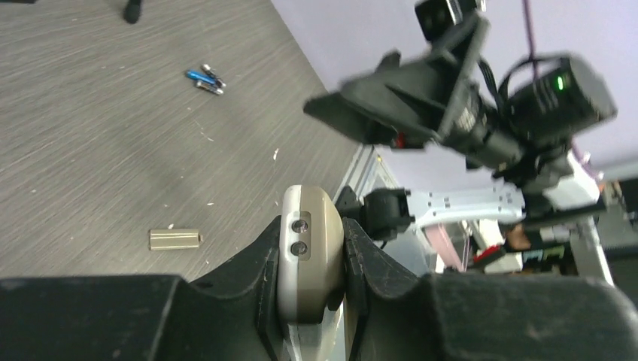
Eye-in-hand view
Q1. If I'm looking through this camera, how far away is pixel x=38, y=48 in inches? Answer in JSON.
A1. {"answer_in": 13.0}

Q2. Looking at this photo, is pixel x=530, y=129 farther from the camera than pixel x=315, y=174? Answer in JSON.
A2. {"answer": false}

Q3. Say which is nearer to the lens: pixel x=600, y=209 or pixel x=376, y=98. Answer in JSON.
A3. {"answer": "pixel x=376, y=98"}

